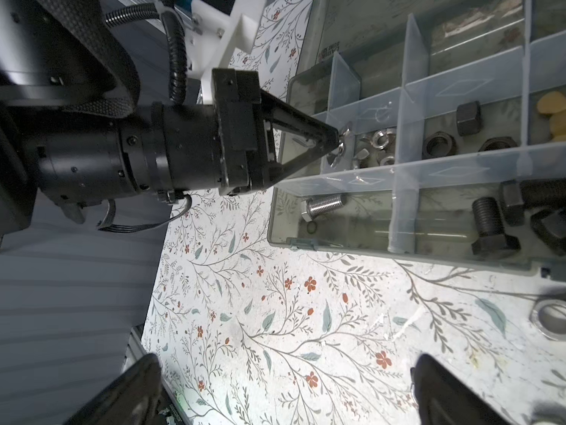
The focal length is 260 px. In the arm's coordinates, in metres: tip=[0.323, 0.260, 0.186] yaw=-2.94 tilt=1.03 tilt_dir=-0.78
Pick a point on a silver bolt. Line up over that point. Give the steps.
Silver bolt: at (314, 207)
Going straight down, the gripper lands at: (422, 336)
Offset right in the picture ≈ -0.090 m
Offset up in the picture ≈ 0.125 m
Picture right, in the arm's axes = (cos(yaw), sin(yaw)) = (cos(-2.94), sin(-2.94)) = (-0.980, -0.200)
Picture up, in the arm's axes = (-sin(yaw), cos(yaw)) = (0.200, -0.980)
Move = offset right × picture right + offset up × picture up = -0.090 × (-0.980, -0.200) + 0.125 × (0.200, -0.980) = (0.113, -0.104) m
New position = tip + move = (0.323, 0.260) + (0.113, -0.104) = (0.436, 0.156) m
Distance to move = √(0.113² + (-0.104)²) = 0.154 m
Lined up before moving (within 0.02 m)? 0.154 ≥ 0.02, so no
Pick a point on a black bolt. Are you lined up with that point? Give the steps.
Black bolt: at (494, 245)
Going straight down, the gripper lands at: (422, 336)
Offset right in the picture ≈ 0.063 m
Offset up in the picture ≈ 0.058 m
Picture right, in the arm's axes = (cos(yaw), sin(yaw)) = (cos(-2.94), sin(-2.94)) = (-0.980, -0.200)
Picture up, in the arm's axes = (-sin(yaw), cos(yaw)) = (0.200, -0.980)
Move = offset right × picture right + offset up × picture up = 0.063 × (-0.980, -0.200) + 0.058 × (0.200, -0.980) = (-0.050, -0.069) m
New position = tip + move = (0.323, 0.260) + (-0.050, -0.069) = (0.273, 0.191) m
Distance to move = √((-0.050)² + (-0.069)²) = 0.085 m
Lined up (within 0.02 m)? 0.085 ≥ 0.02, so no
